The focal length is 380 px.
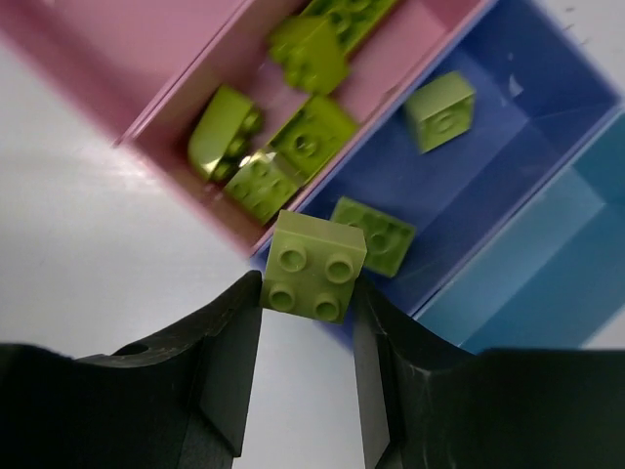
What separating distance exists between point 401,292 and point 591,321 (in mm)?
94

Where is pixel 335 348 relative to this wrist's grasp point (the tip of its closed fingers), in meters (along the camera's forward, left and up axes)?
(0.106, -0.015, -0.059)

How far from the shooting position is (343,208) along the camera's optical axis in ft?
0.697

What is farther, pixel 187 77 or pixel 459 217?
pixel 459 217

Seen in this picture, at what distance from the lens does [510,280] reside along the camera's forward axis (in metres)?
0.249

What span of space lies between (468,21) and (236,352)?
15.9 centimetres

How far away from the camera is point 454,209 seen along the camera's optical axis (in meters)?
0.226

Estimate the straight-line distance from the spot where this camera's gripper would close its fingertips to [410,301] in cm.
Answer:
6.3

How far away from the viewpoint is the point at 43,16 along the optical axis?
21.7 centimetres

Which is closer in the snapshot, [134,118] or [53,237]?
[134,118]

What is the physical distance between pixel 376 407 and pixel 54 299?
250mm

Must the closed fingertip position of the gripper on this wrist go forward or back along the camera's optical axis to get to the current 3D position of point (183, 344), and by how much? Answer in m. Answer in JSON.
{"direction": "back", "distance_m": 0.071}

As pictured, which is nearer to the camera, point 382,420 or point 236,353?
point 382,420

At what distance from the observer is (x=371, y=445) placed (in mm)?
86

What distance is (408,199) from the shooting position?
0.784 feet

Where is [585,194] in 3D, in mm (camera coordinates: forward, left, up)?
(241, -168, 23)

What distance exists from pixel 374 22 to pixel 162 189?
15.7 cm

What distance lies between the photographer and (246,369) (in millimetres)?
112

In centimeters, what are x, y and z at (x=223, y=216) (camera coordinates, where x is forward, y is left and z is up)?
(18.0, 4.6, 0.7)

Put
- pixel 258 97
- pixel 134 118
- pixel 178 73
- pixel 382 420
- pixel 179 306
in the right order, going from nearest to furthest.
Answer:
pixel 382 420, pixel 178 73, pixel 134 118, pixel 258 97, pixel 179 306

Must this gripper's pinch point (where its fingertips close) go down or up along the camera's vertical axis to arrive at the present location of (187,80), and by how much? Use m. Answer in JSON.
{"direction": "up", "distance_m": 0.084}

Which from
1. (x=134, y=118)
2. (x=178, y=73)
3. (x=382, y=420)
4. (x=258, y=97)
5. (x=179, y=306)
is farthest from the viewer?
(x=179, y=306)

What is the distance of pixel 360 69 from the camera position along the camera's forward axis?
22.5cm

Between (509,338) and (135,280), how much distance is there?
0.234m

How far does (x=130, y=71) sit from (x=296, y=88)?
9.8cm

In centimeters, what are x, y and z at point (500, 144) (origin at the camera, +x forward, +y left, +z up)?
(23.5, -11.0, 5.4)

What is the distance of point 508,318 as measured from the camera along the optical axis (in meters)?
0.239
